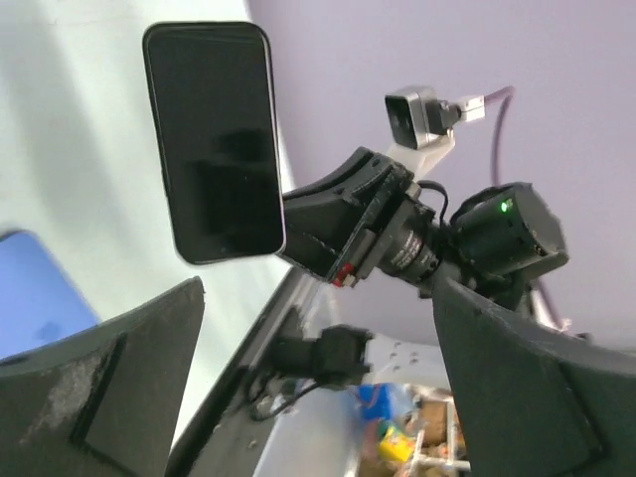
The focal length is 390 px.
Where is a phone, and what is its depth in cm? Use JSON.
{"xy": [231, 211], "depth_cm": 24.7}
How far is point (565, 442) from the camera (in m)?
0.07
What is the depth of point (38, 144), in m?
0.29
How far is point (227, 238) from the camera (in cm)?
25.2
